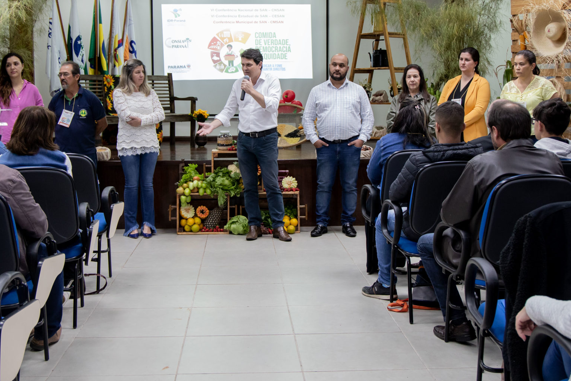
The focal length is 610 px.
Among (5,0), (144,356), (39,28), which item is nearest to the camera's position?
(144,356)

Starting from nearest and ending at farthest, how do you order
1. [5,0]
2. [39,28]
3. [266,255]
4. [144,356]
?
1. [144,356]
2. [266,255]
3. [5,0]
4. [39,28]

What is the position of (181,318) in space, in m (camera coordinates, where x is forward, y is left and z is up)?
(3.38, 0.57, -0.70)

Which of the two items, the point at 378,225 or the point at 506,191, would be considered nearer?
the point at 506,191

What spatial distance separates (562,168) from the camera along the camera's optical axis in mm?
2667

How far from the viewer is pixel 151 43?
9.25 meters

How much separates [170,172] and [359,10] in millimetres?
5046

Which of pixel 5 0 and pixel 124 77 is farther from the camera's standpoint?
pixel 5 0

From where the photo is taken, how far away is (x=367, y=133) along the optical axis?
5.16 m

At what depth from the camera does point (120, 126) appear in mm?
4953

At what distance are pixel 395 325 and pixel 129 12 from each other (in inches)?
281

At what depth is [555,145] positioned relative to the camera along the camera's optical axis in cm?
286

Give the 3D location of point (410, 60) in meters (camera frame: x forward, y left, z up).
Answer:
(8.20, -1.68, 1.75)

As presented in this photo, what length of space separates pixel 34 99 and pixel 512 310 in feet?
13.9

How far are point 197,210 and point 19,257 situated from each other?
3015 mm

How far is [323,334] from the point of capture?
3165 millimetres

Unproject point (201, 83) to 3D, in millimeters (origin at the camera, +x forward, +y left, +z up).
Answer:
(9389, 1302, 1667)

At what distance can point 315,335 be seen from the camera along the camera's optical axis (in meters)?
3.14

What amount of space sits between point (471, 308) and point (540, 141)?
0.99 m

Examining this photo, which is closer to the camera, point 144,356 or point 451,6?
point 144,356

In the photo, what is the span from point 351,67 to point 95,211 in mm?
6110

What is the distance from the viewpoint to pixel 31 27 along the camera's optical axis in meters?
7.52

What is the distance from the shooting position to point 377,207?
12.4 feet
